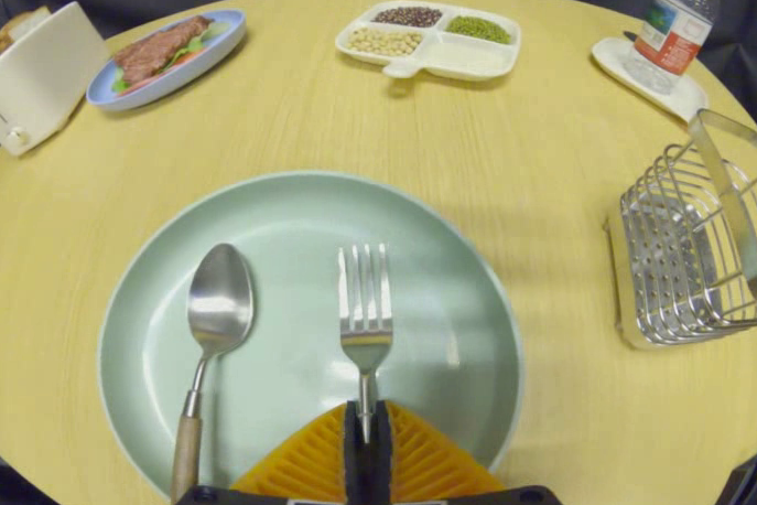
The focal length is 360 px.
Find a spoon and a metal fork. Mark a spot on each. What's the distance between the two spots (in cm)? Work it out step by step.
Spoon: at (213, 323), depth ≈ 15.5 cm
Metal fork: at (365, 307), depth ≈ 16.2 cm
Difference in the image plane ≈ 7.4 cm
Depth difference = 16.2 − 15.5 = 0.7 cm
Total distance = √(difference in the image plane² + depth difference²) = √(7.4² + 0.7²) = 7.4 cm
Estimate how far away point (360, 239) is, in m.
0.18
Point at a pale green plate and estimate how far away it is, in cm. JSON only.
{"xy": [436, 224], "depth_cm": 16.1}
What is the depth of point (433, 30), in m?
0.26
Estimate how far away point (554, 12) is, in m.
0.34
